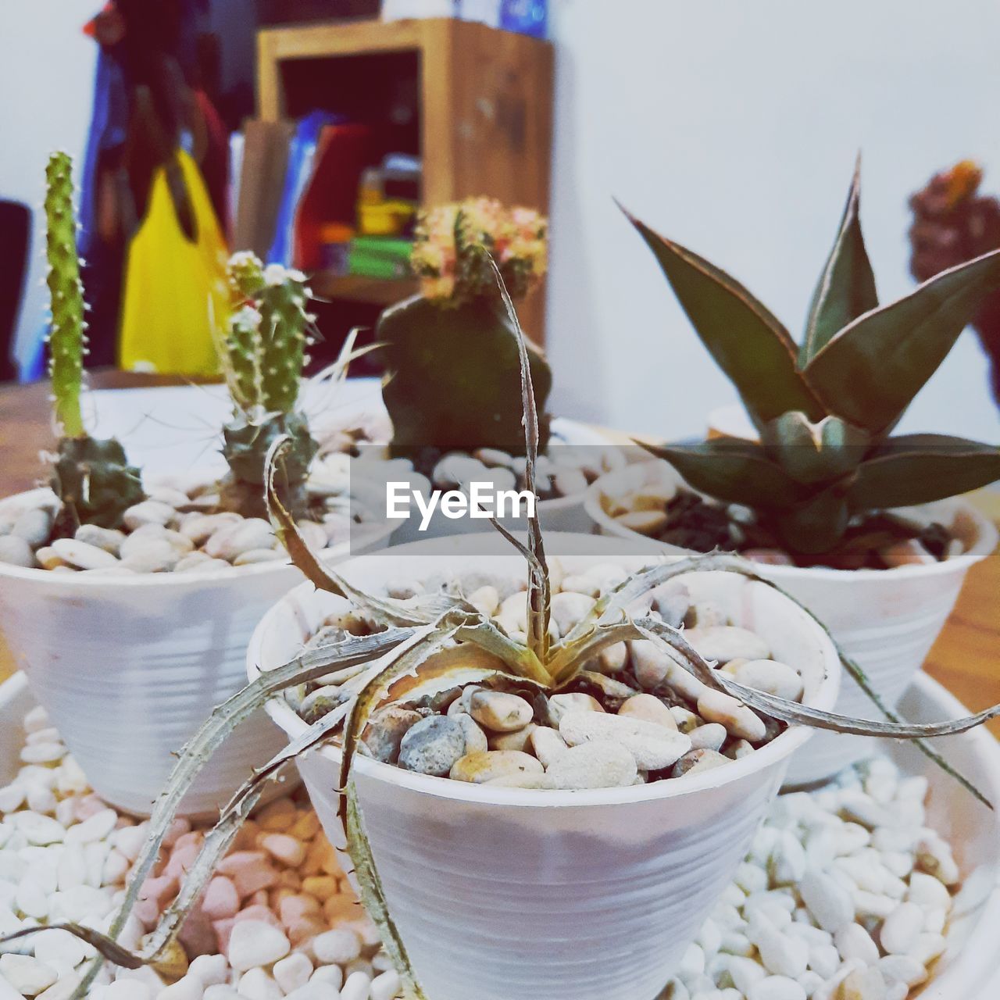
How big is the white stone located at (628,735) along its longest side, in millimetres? 23
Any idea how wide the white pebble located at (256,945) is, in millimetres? 12
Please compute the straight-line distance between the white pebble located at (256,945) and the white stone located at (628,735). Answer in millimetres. 90
